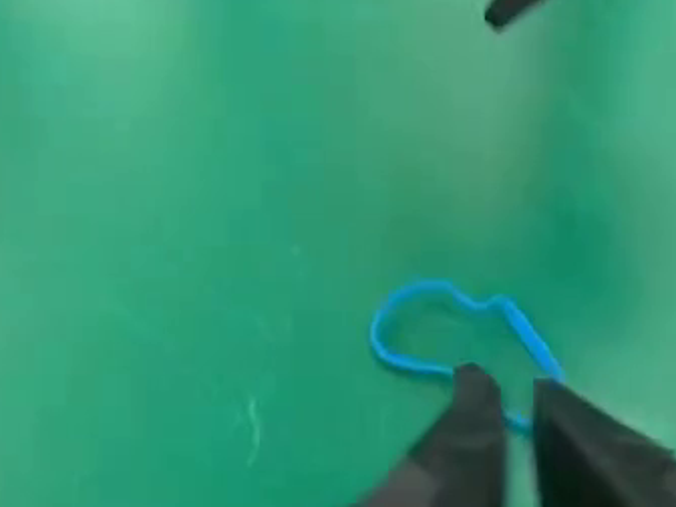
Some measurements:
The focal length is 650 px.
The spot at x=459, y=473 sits 68 mm from the camera.
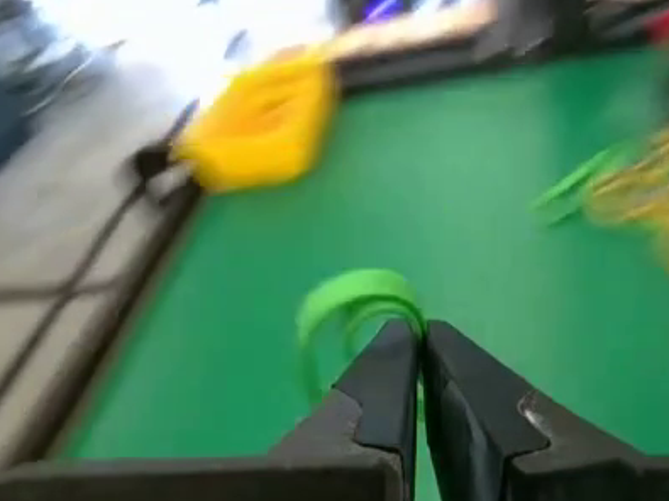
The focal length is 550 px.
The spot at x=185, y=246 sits 499 mm from the camera.
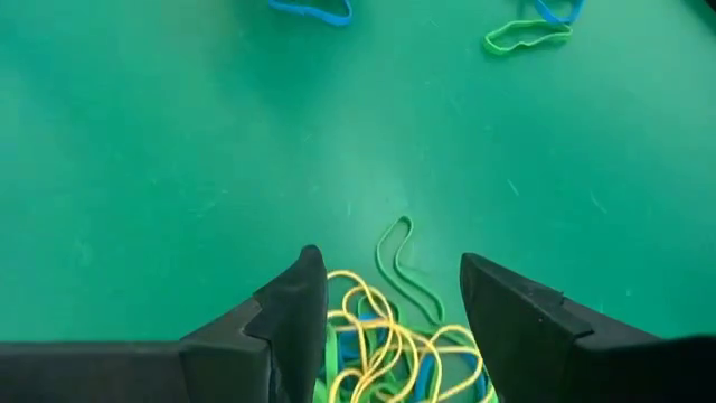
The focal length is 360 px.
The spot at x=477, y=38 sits 303 mm from the camera.
